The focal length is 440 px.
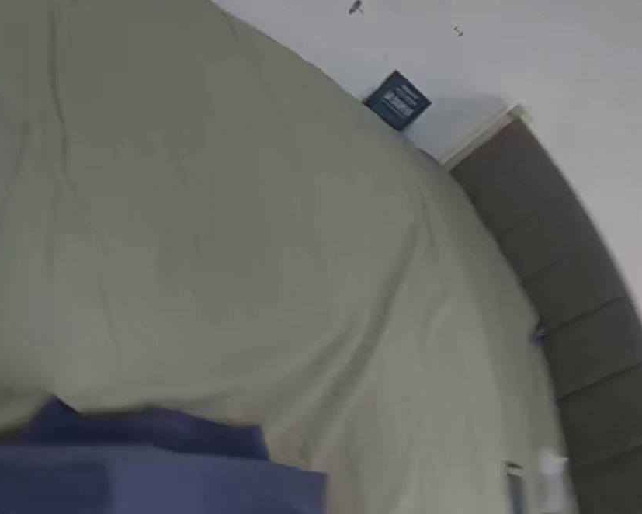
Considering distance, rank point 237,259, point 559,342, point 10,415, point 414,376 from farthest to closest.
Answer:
1. point 559,342
2. point 414,376
3. point 237,259
4. point 10,415

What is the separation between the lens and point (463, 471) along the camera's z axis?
57.7 centimetres

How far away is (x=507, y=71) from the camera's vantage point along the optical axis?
1.239 m

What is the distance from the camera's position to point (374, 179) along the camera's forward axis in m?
0.824

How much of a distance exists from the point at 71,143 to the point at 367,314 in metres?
0.360

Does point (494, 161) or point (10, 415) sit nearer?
point (10, 415)

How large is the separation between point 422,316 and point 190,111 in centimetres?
43.8

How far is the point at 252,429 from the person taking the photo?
0.878 feet

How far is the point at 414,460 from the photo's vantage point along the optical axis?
0.464 meters

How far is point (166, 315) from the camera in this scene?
0.267 metres

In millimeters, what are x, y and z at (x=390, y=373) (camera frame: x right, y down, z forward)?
(83, 129, 497)

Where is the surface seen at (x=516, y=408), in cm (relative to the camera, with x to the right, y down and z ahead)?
(45.3, 30.2, 91.0)

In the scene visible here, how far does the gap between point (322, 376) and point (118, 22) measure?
44.6 centimetres

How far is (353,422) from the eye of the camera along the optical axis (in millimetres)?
389

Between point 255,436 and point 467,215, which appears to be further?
point 467,215

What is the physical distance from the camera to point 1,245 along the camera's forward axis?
0.636 ft

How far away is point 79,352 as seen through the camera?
20.3 cm

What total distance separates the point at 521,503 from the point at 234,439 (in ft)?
2.405

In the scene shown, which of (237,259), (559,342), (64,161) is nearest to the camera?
(64,161)

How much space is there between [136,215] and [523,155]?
1.276 meters

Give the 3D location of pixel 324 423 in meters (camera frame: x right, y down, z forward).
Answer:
(0.007, 0.135, 0.350)

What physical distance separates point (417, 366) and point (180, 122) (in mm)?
411

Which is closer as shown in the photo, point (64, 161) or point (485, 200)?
point (64, 161)
